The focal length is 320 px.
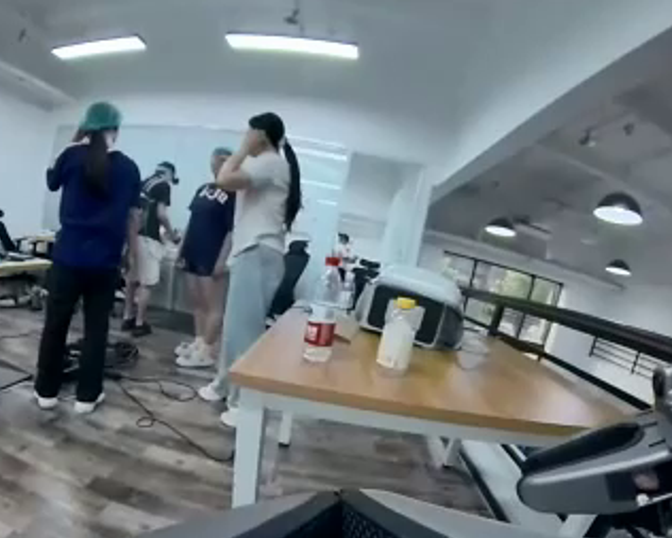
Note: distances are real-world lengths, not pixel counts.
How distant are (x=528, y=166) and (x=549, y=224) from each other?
134.8 centimetres

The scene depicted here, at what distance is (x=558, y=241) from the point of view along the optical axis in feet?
18.737

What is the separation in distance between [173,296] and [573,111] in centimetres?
439.2

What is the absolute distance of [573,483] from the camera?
138 millimetres

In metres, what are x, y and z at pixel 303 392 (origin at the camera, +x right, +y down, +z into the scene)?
(-0.060, 0.221, 0.546)

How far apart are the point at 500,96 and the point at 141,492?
134.14 inches

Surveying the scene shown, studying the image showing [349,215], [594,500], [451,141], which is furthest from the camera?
[349,215]

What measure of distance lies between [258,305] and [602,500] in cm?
157.9

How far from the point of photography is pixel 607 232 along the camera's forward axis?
5.481 meters

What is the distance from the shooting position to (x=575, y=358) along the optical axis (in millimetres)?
6351

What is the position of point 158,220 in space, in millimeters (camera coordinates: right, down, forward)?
(-1622, -489, 2787)

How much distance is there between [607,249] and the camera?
5.559 m

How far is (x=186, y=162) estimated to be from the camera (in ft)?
12.881

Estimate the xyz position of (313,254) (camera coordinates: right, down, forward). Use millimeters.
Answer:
(-277, -188, 4015)

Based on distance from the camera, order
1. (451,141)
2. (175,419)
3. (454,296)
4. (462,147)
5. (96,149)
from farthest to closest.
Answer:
(451,141)
(462,147)
(175,419)
(96,149)
(454,296)

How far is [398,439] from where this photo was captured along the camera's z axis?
5.848ft

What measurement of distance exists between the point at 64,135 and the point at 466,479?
20.585 feet

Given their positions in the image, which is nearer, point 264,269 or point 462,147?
point 264,269

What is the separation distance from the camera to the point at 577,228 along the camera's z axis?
5.594 m

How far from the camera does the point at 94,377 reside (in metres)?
1.408

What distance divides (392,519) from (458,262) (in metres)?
6.588

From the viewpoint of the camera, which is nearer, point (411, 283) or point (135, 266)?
point (411, 283)

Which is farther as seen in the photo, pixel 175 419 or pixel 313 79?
pixel 313 79
